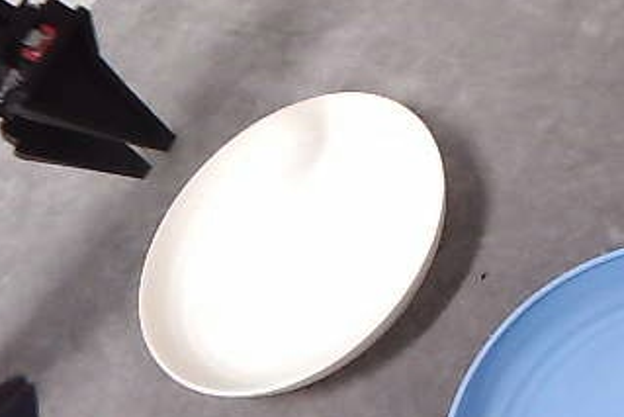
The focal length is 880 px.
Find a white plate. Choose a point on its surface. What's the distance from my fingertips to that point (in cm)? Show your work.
Where the fingertips would meet: at (367, 403), depth ≈ 12.3 cm
White plate: at (294, 247), depth ≈ 51.0 cm
Ahead = object depth − fingertip depth = 51.0 − 12.3 = 38.7 cm
Right of the fingertips ≈ -3.9 cm
Down from the fingertips ≈ 0.3 cm
Total distance = √(ahead² + right² + down²) = √(38.7² + (-3.9)² + 0.3²) = 38.9 cm
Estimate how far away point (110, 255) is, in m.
0.605
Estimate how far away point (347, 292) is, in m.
0.468
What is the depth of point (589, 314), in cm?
38.8
